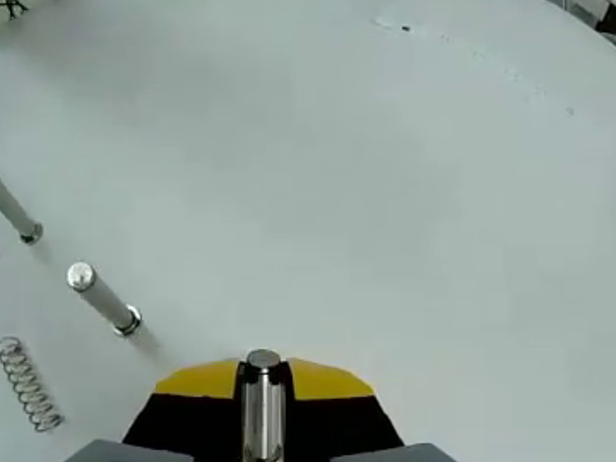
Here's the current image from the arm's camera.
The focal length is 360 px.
Could you work out the distance between the spot at 238,101 and the spot at 420,101?
A: 0.073 metres B: 0.313 metres C: 0.151 metres
C
Quick one: depth of the spot at 105,59?
A: 0.496 metres B: 0.280 metres C: 0.877 metres D: 0.158 metres
B
What's the camera's distance to the spot at 238,101?
A: 0.073 metres B: 0.257 metres C: 0.039 metres D: 0.137 metres
B
Compute the depth of the spot at 493,94 in camera coordinates.
A: 0.310 metres B: 0.512 metres C: 0.188 metres
A
closer to camera: the spot at 82,79 or the spot at 290,173?
A: the spot at 82,79 B: the spot at 290,173
B
what is distance between the spot at 290,173 and the spot at 368,91
A: 0.115 metres B: 0.233 metres
A
Please compute the straight-line distance between the spot at 82,79 and the spot at 493,94.
A: 0.755 metres B: 0.394 metres C: 1.446 metres D: 0.206 metres
B
